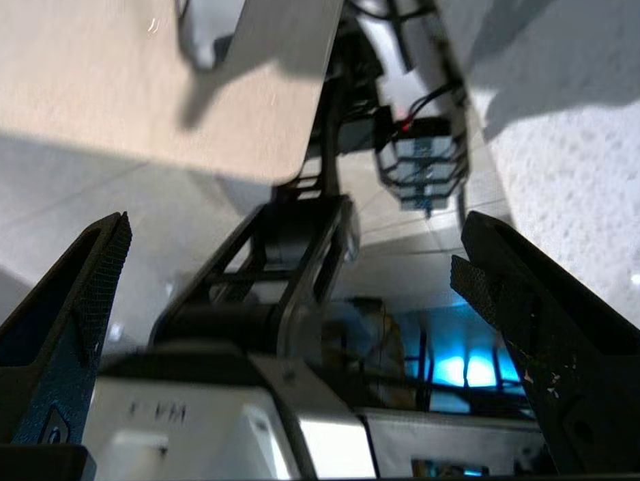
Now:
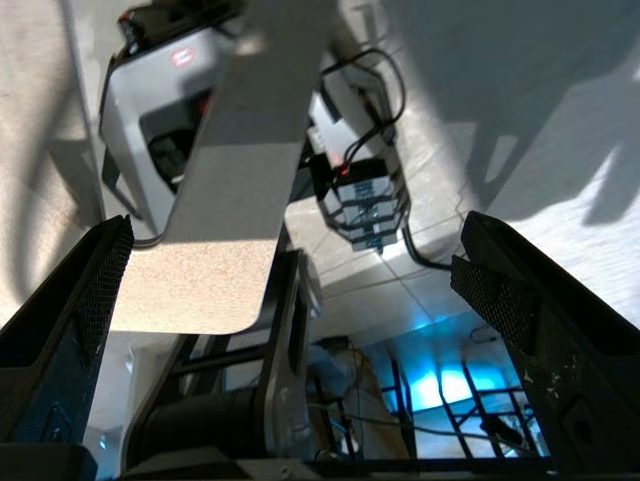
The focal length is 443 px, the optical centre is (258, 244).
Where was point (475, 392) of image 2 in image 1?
[500, 381]
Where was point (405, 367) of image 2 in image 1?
[434, 341]
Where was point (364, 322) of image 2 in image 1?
[400, 289]
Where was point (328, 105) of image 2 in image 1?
[402, 54]
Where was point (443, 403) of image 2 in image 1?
[464, 385]
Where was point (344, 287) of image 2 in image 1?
[386, 250]
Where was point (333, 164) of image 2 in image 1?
[396, 117]
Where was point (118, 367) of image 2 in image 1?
[160, 286]
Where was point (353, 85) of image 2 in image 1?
[433, 37]
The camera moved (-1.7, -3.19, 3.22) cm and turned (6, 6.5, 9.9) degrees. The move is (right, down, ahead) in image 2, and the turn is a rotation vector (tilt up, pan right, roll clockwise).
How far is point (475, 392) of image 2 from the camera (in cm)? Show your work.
In image 1: (500, 381)
Lens distortion: small
Corrected for the turn = (500, 381) rotated by (-6, -6.5, -9.9) degrees = (468, 385)
Disparity in x = 468 - 475 = -7 px, too small to triangulate
Depth ~ 224.9 cm
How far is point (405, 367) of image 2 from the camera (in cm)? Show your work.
In image 1: (434, 341)
Lens distortion: small
Corrected for the turn = (434, 341) rotated by (-6, -6.5, -9.9) degrees = (399, 358)
Disparity in y = 358 - 367 = -9 px, too small to triangulate
Depth ~ 209.8 cm
